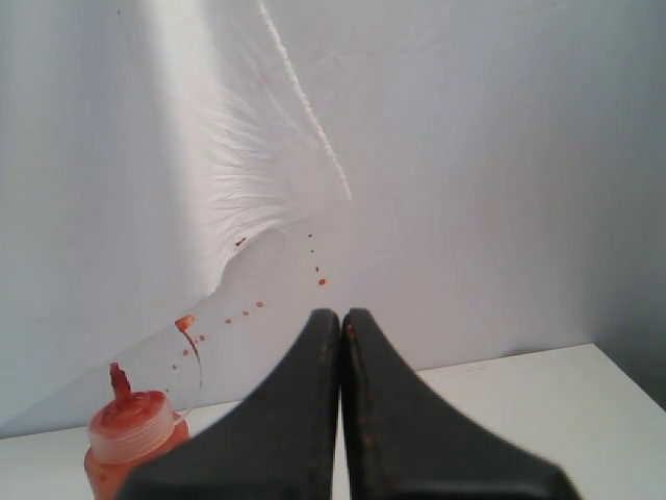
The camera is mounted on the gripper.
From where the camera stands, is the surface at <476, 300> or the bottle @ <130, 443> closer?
The bottle @ <130, 443> is in front.
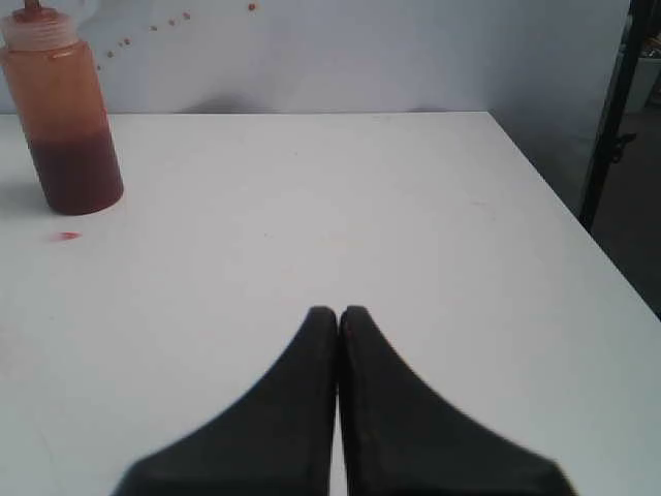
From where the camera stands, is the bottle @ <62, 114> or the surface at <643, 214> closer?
The bottle @ <62, 114> is in front.
